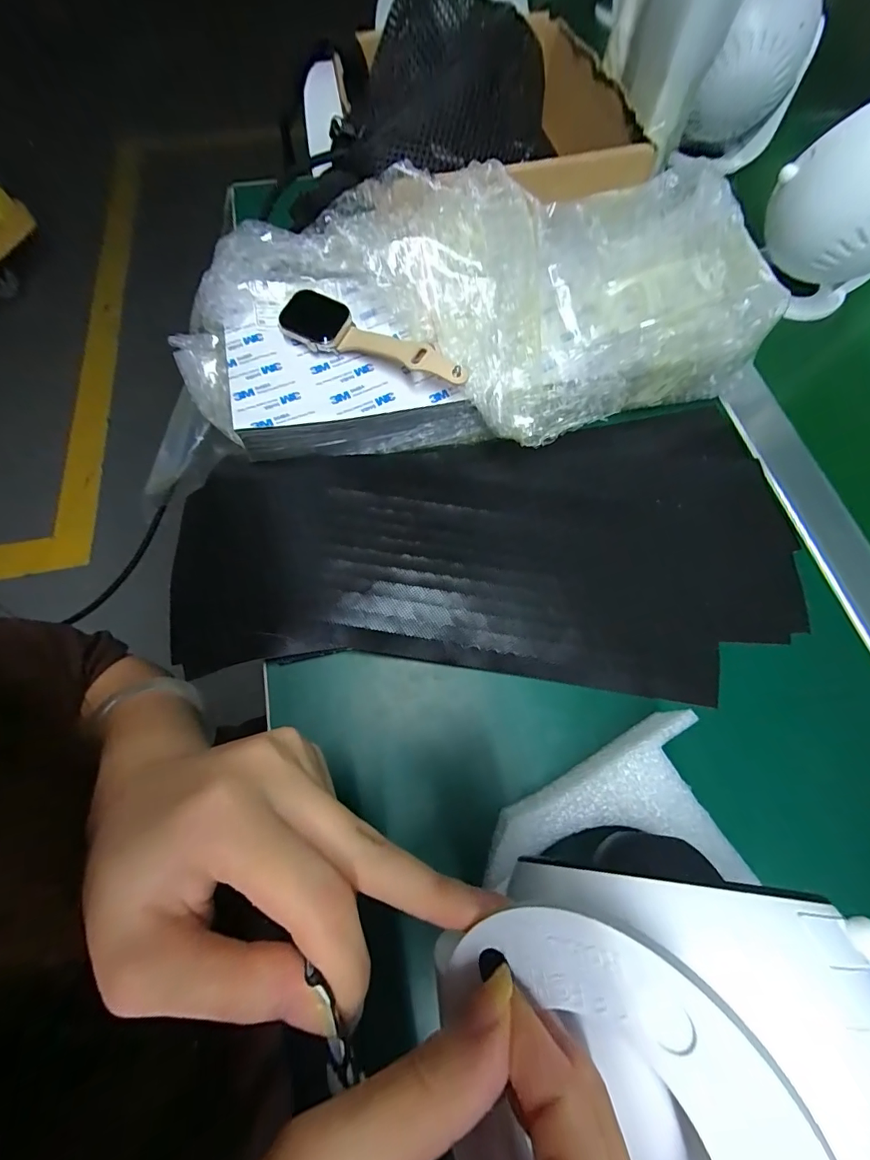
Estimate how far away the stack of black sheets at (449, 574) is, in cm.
26.6
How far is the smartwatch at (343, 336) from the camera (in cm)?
27.0
